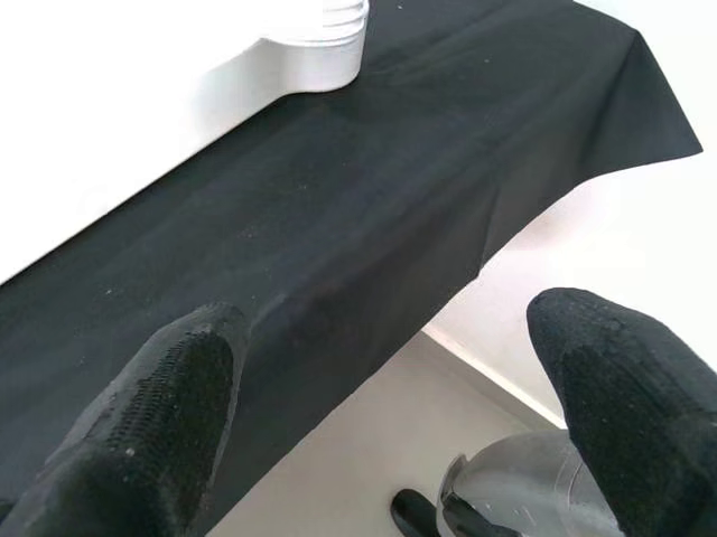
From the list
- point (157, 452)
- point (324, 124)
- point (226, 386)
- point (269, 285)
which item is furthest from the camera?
point (324, 124)

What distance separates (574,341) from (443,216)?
17.1cm

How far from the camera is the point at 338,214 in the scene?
21.8 centimetres

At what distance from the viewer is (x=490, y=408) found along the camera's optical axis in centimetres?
85.2

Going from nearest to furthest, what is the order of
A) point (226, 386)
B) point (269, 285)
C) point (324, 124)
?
point (226, 386)
point (269, 285)
point (324, 124)

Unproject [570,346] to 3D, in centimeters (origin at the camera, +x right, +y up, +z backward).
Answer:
(3.8, -1.5, -8.4)

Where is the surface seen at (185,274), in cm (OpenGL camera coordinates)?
(-7.6, -0.4, -19.2)

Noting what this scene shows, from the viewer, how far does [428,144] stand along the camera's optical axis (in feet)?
0.82

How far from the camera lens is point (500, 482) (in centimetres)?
37.5

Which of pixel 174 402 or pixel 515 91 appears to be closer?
pixel 174 402

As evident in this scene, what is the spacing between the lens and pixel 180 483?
6.5cm

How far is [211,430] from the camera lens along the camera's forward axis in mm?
74

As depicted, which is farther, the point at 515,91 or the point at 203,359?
the point at 515,91

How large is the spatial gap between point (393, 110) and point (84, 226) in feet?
0.56

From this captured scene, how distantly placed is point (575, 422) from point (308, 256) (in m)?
0.14

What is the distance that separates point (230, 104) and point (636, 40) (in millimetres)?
341

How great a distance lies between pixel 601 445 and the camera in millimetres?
77

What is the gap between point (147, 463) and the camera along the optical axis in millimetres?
60

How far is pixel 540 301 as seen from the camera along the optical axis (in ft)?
0.33

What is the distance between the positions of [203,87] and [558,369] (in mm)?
190

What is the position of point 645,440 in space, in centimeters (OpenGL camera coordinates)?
(4.0, -2.5, -6.6)

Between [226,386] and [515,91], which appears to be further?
[515,91]

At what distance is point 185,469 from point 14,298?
0.16 m
